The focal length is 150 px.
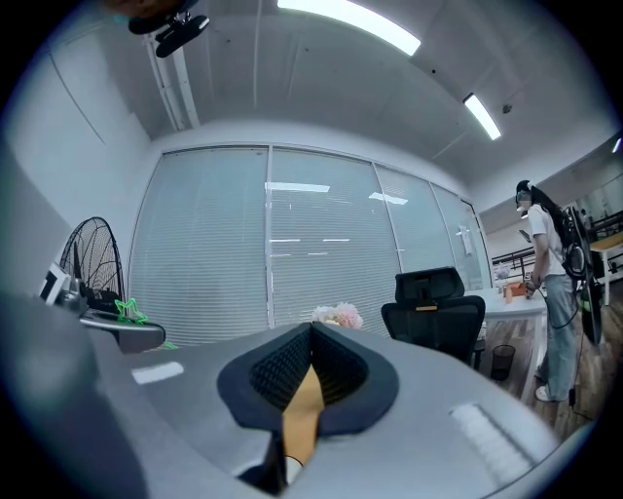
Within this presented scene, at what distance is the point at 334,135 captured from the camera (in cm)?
146.3

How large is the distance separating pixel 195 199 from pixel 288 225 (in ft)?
2.45

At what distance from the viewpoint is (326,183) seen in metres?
1.21

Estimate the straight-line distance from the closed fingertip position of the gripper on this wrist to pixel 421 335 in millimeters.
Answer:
840

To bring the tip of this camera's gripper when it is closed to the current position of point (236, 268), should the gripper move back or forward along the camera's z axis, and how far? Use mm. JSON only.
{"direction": "forward", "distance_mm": 766}

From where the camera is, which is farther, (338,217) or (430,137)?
(430,137)

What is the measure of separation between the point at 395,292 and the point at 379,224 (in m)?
0.71

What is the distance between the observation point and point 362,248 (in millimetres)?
1133

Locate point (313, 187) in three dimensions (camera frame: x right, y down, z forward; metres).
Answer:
(0.018, -0.516, 1.164)

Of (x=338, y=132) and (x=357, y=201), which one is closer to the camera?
(x=357, y=201)

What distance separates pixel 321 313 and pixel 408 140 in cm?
309.8

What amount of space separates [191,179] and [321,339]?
1.43 meters

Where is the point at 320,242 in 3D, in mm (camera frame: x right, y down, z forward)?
(64, -55, 1053)

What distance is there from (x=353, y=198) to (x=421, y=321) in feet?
3.47

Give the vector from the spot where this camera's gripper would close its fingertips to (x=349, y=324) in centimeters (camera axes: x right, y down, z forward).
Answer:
(9.7, 12.3, 21.6)

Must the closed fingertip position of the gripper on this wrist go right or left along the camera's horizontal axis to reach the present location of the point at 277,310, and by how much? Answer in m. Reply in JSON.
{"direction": "left", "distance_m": 0.203}

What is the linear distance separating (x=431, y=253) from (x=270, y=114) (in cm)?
243.0

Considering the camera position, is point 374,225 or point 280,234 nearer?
point 280,234

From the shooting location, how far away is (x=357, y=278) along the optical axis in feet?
3.46

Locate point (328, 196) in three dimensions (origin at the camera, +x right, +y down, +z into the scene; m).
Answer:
(0.139, -0.444, 1.176)

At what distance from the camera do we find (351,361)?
0.06 metres

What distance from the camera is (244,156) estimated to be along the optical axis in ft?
3.60

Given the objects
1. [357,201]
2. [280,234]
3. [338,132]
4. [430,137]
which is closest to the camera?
[280,234]

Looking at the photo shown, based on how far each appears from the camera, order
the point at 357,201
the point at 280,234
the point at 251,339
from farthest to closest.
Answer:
the point at 357,201 > the point at 280,234 > the point at 251,339

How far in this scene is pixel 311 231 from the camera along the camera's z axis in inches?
41.59

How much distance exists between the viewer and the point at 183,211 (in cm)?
85.8

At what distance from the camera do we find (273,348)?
66 millimetres
